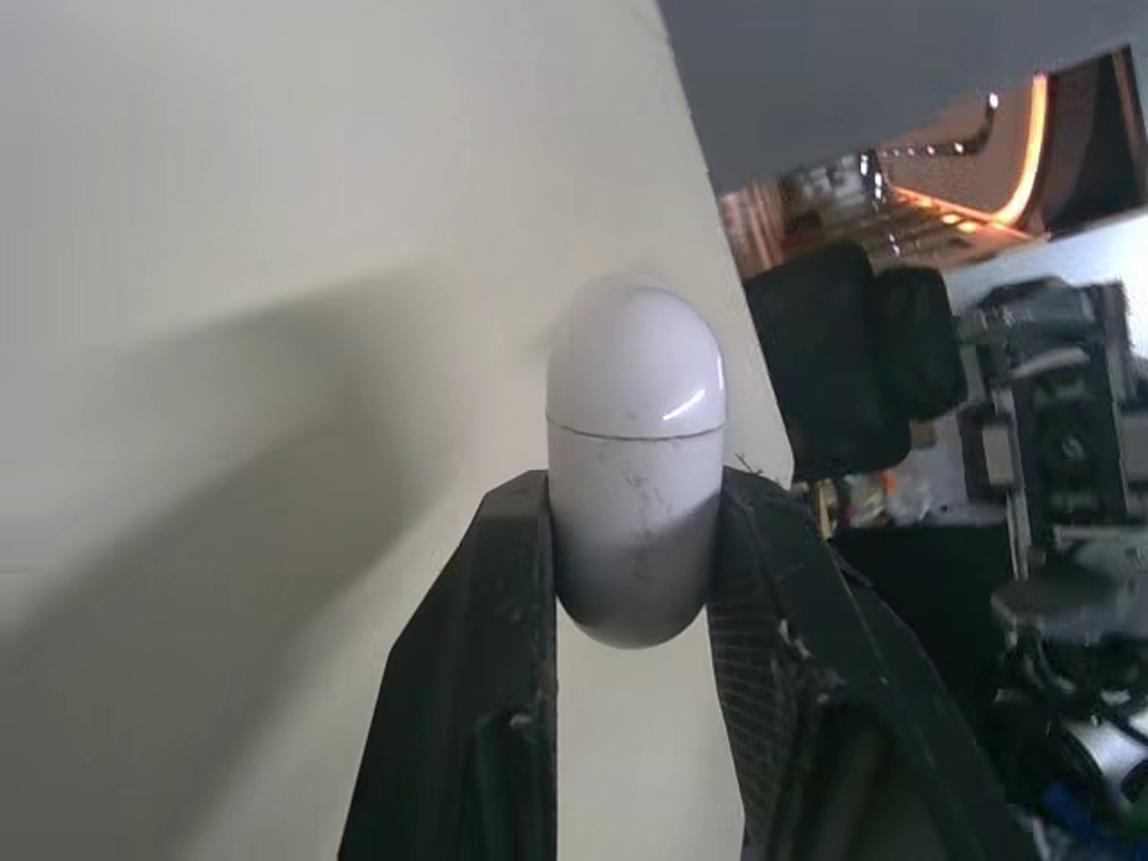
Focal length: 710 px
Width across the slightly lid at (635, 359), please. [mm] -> 20 mm
